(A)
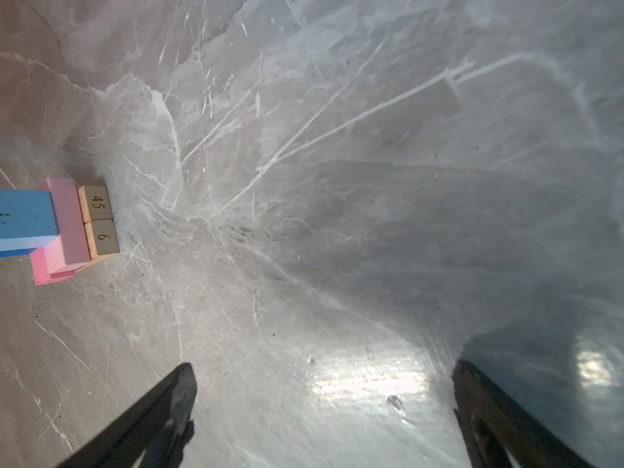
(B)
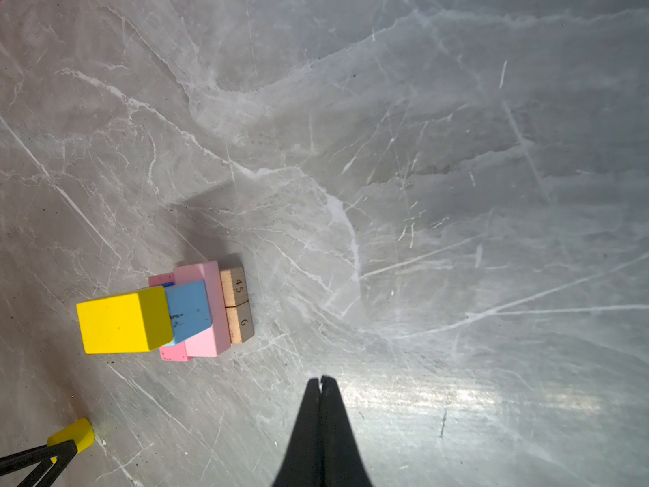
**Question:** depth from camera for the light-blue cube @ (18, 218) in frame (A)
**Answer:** about 0.17 m

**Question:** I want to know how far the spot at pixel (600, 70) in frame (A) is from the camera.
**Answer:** about 0.07 m

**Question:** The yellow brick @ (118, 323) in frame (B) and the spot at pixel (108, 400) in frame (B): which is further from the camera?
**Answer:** the spot at pixel (108, 400) in frame (B)

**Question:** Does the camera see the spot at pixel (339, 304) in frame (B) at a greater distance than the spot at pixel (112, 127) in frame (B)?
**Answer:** nope

